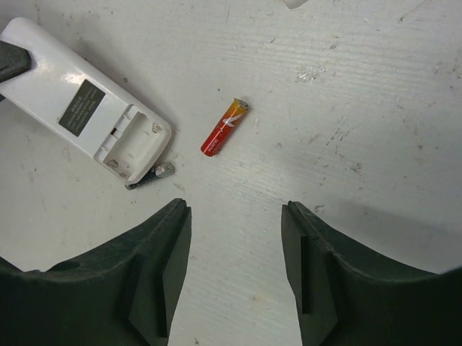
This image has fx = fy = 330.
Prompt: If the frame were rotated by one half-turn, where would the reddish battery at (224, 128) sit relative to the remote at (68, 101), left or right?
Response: Left.

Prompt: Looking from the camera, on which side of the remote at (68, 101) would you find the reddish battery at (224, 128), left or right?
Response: Right.

